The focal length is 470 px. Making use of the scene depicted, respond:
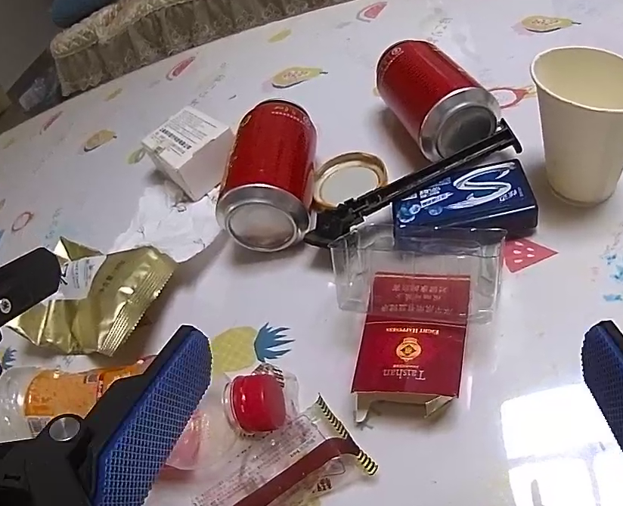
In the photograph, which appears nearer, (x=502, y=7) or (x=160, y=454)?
(x=160, y=454)

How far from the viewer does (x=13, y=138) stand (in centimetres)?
74.4

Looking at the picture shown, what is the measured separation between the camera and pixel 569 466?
0.611 feet

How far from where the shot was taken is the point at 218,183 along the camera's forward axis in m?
0.410

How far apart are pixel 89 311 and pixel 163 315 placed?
5.8 centimetres

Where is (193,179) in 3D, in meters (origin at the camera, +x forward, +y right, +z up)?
(0.392, -0.104, 0.061)

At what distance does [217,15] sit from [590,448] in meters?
1.274

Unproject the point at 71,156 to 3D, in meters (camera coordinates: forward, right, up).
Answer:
(0.578, -0.342, 0.122)

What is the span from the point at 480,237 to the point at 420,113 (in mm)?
97

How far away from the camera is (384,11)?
0.537 metres

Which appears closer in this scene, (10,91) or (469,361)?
(469,361)

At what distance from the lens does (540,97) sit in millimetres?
232

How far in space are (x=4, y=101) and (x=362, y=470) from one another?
136.59 inches

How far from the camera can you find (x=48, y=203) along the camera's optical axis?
1.708ft

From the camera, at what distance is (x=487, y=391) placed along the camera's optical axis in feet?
0.746

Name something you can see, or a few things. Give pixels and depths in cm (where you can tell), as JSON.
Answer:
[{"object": "blue gum pack", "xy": [466, 197], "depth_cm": 28.1}, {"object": "clear red-striped wrapper", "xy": [269, 488]}, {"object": "red cigarette pack", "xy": [409, 360], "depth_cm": 22.0}, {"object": "paper cup", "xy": [590, 122], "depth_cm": 21.0}]

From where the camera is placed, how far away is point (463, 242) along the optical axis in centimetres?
26.9
